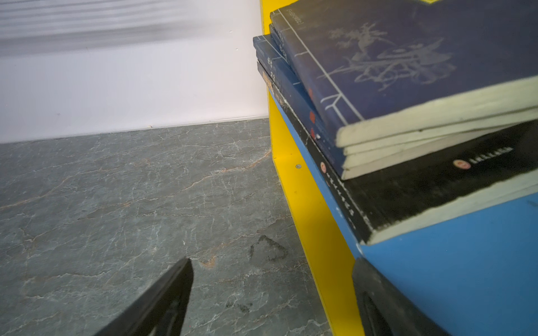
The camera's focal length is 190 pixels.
up or down, end-effector frame, gripper line to the navy book at <400, 65>, how far 3.4 in up
how much further forward from the fingertips to the navy book at <400, 65> 1.3 in
Should the TCP slide left or right to align with the navy book at <400, 65>? right
